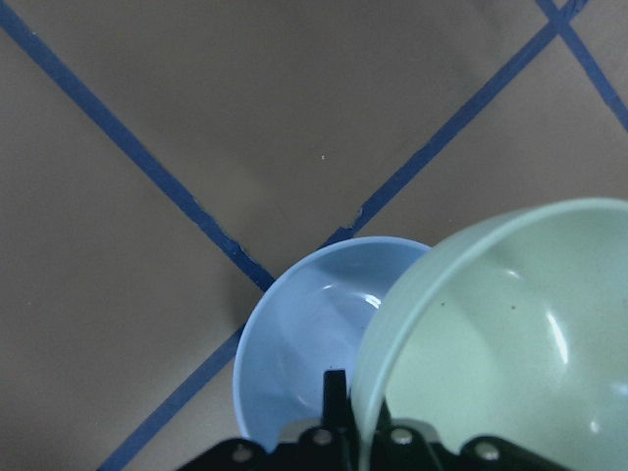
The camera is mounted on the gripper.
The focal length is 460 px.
distance from camera to the surface at [267, 239]?
Answer:
It's 0.263 metres away.
Quick sanity check: the blue bowl near [299, 358] more than 0.3 metres out from the camera?
Answer:
nope
Can you estimate how far the blue bowl near [299, 358] is from the surface at [608, 16]?
Answer:
The distance is about 0.295 metres.
How far into the scene is the surface at [608, 16], counting from the camera?
Answer:
I'd estimate 0.296 metres.
Let me know the depth of the surface at [497, 174].
Answer:
Close to 0.288 metres.
What's the difference between how far the surface at [309, 61] is and how far the green bowl near [510, 334] is from the camera?
Answer:
The surface at [309, 61] is 0.054 metres farther back.
Depth to the surface at [7, 219], please.
Answer:
It's roughly 0.235 metres from the lens.
What is the Euclidean distance between the surface at [497, 174] and the green bowl near [510, 334]?
Answer:
It's about 0.120 metres.
